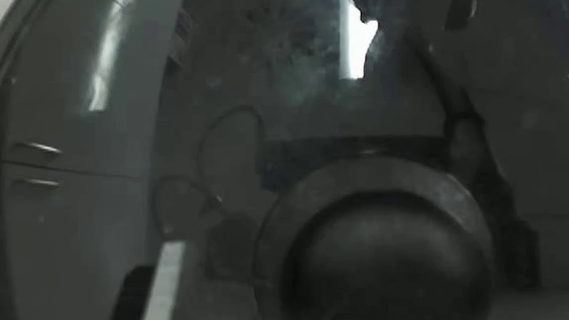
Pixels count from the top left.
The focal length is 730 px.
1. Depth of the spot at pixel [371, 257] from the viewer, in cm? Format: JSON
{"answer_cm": 16.0}
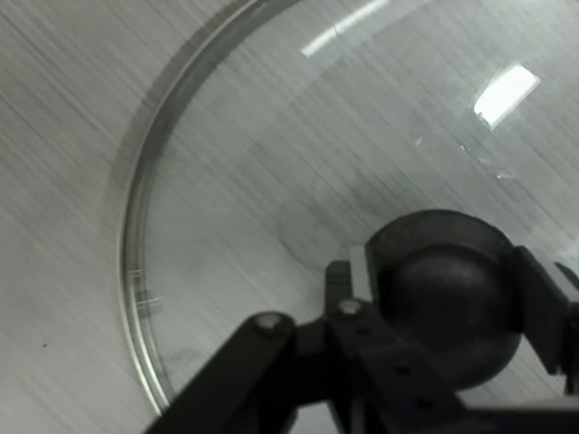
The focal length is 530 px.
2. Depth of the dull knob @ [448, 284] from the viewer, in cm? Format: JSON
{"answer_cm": 15.3}
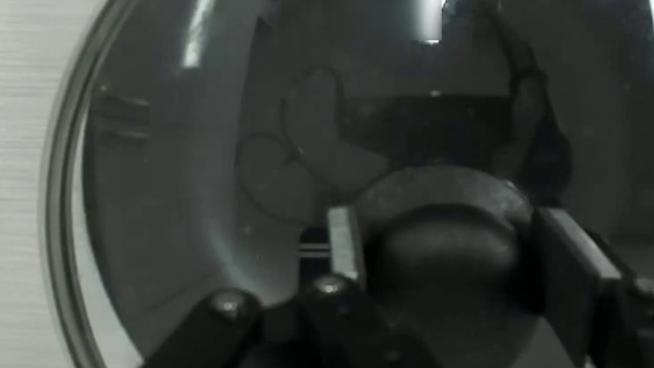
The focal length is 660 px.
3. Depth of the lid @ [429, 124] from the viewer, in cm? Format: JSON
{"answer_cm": 20.7}
